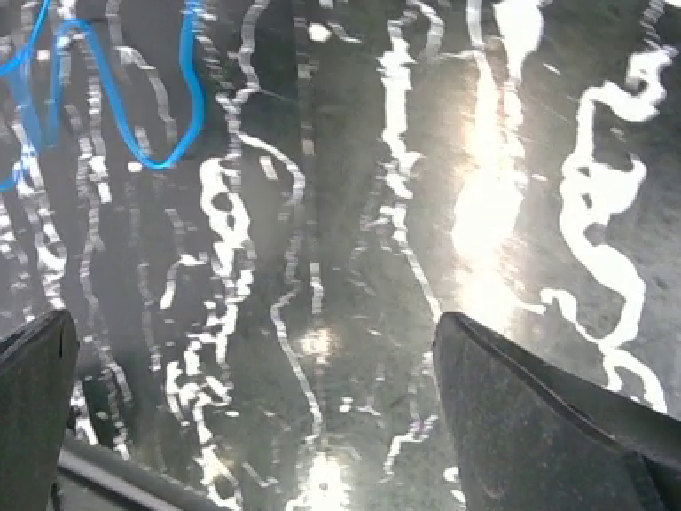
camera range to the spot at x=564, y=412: 9.3 centimetres
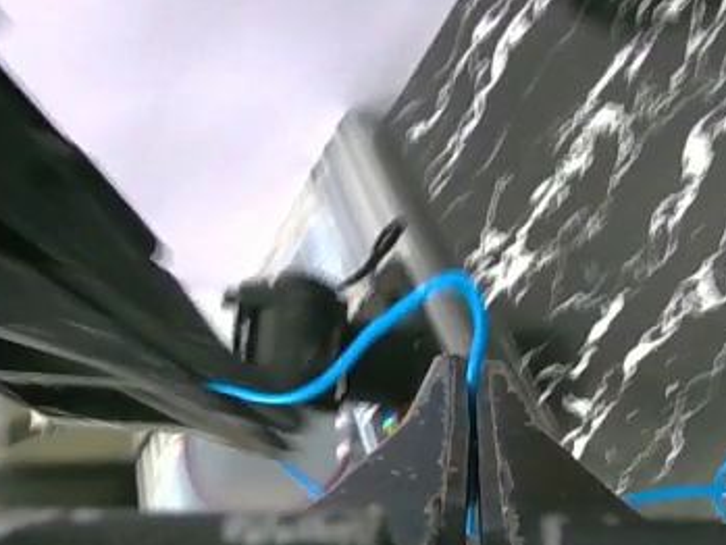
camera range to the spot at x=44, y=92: 73.7 centimetres
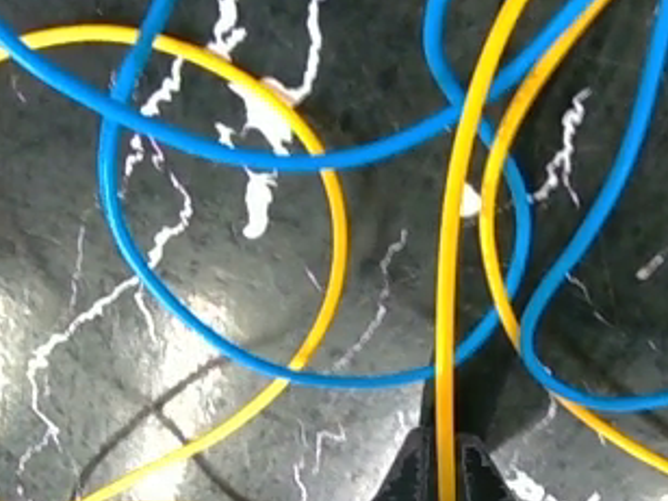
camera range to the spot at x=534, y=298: 12.4 centimetres
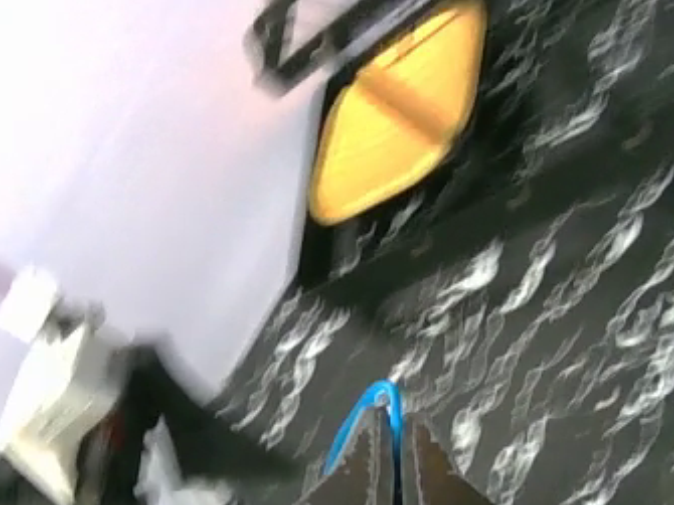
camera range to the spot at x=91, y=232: 81.1 centimetres
